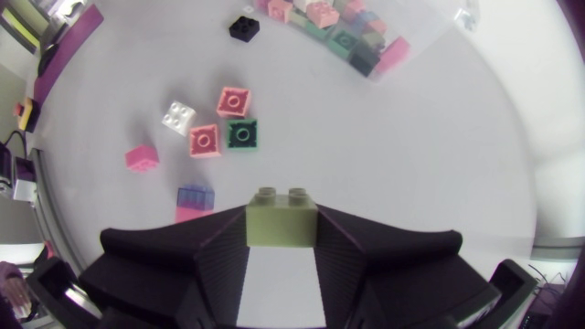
nearer the camera? the point at (238, 197) or the olive brick near (281, 219)
olive brick near (281, 219)
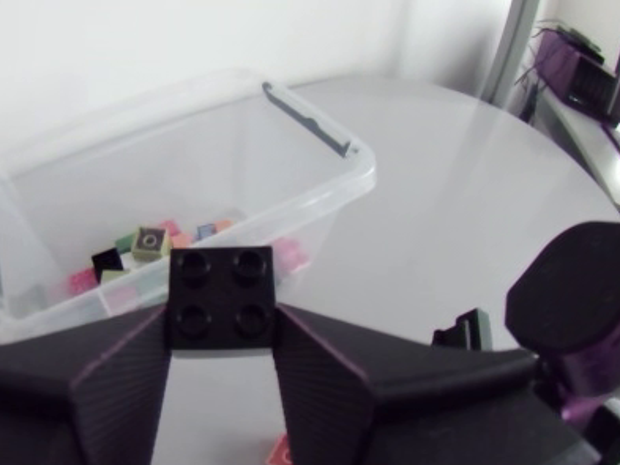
nearer the camera? the black duplo brick near (223, 281) or the point at (371, 462)
point at (371, 462)
